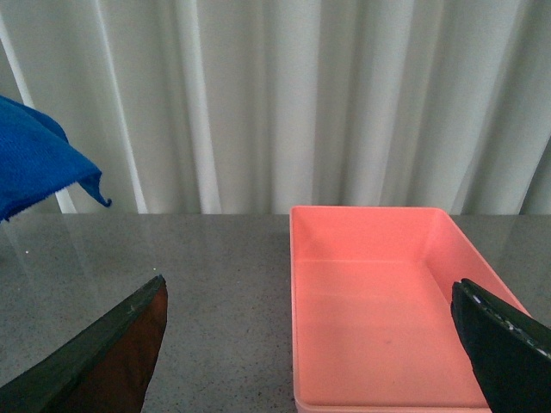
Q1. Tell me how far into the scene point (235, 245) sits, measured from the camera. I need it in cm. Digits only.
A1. 61.7

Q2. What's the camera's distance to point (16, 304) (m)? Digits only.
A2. 0.489

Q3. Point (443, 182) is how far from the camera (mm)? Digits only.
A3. 670

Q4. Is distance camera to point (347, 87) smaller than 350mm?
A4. no

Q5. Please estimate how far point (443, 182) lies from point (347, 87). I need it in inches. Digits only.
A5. 10.6

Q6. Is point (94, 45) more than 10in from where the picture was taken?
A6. yes

